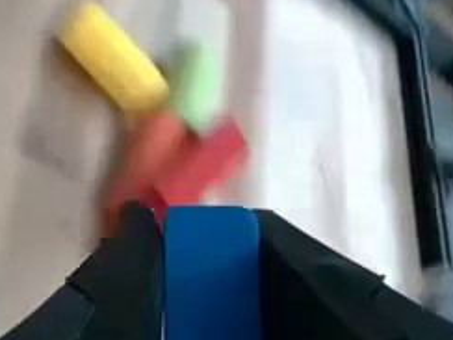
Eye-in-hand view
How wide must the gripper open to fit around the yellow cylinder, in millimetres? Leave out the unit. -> 28
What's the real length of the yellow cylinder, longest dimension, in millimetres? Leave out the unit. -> 67
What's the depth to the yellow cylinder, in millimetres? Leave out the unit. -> 322
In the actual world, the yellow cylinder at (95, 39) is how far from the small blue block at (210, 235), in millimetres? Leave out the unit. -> 237
